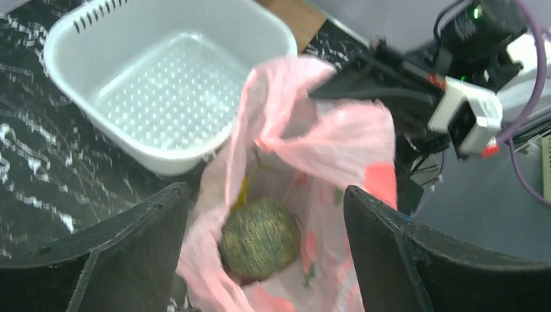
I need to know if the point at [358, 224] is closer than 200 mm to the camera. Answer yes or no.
yes
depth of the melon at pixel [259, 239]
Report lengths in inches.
~17.9 in
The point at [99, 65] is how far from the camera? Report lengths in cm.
~55.2 cm
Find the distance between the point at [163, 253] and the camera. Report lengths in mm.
~115 mm
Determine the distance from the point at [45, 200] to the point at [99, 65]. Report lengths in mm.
~235 mm
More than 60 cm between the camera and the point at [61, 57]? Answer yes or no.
no
